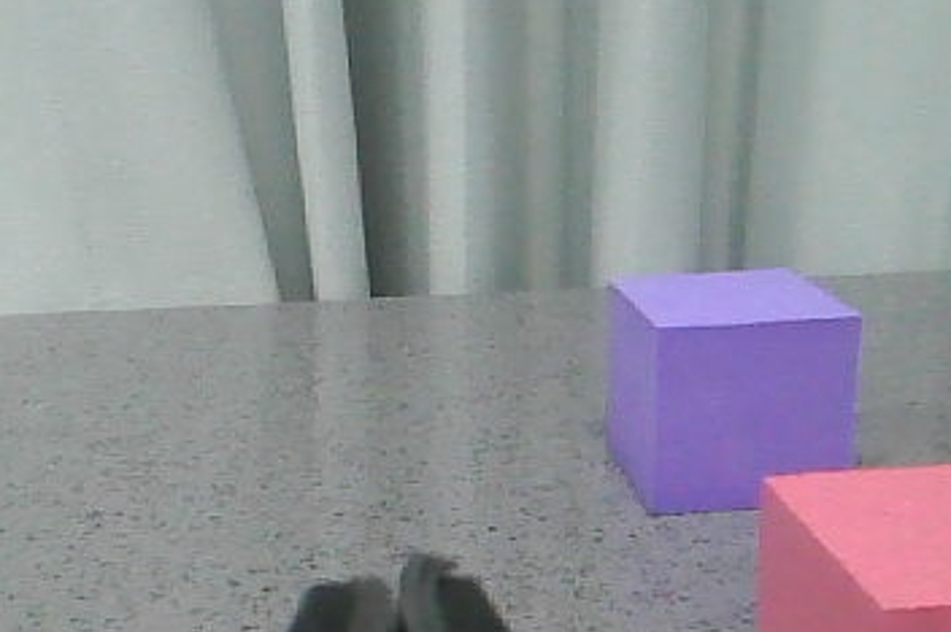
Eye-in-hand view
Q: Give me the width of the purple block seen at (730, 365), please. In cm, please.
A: 7.6 cm.
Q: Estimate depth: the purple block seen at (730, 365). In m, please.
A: 0.388 m.
